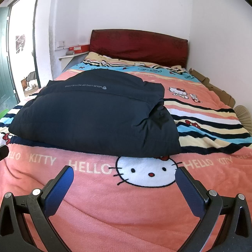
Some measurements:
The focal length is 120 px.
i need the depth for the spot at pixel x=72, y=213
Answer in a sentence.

The picture puts the spot at pixel x=72, y=213 at a depth of 15.6 centimeters.

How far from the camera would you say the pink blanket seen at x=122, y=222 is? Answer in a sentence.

The estimated depth of the pink blanket seen at x=122, y=222 from the camera is 15.7 centimeters.

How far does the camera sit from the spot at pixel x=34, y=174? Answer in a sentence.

The z-distance from the camera to the spot at pixel x=34, y=174 is 21.2 centimeters.

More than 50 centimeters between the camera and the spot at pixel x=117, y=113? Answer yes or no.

No.

